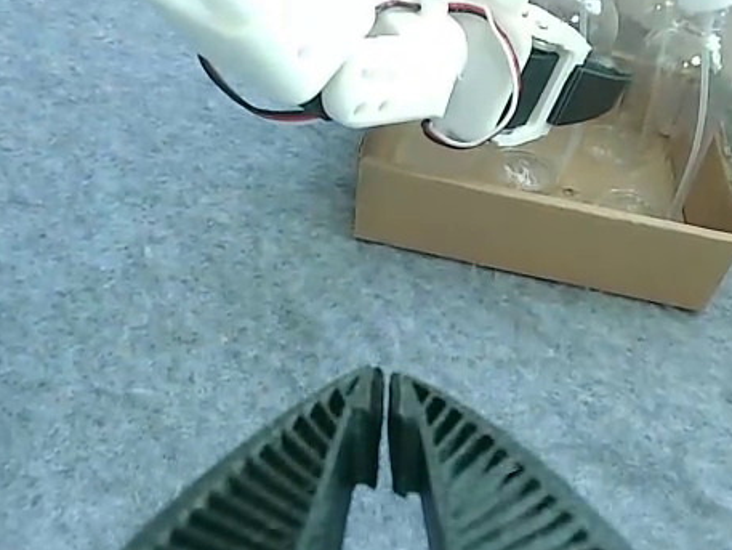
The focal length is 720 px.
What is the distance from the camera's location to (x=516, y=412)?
24.9 centimetres

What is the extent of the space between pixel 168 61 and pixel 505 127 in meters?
0.22

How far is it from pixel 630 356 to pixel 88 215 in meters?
0.22

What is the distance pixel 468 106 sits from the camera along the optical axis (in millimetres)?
246

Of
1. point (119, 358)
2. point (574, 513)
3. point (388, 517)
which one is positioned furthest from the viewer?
point (119, 358)

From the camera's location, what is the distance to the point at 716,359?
27.3 cm

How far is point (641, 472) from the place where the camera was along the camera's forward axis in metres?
0.23

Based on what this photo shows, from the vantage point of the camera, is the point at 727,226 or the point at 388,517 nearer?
the point at 388,517

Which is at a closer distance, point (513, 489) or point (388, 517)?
point (513, 489)

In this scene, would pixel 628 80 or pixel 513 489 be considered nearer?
pixel 513 489

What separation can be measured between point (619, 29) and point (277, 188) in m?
0.17

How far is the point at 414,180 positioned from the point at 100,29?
24.1cm

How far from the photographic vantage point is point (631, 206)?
0.34m

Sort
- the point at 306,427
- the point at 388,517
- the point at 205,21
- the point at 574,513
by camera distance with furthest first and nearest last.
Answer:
the point at 388,517
the point at 205,21
the point at 306,427
the point at 574,513

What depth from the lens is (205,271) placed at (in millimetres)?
288

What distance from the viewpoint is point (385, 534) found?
0.704 ft

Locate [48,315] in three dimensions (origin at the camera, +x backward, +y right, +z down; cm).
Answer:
(-26.5, -11.0, 1.4)

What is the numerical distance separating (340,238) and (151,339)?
88 millimetres

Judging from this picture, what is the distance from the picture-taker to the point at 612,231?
0.27 metres

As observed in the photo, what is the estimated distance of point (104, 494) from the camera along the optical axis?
0.22m

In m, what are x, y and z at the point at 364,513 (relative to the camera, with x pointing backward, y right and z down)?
(-0.219, 0.000, 0.071)

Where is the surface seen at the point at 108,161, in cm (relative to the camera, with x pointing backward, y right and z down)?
(-33.2, -11.4, -5.1)
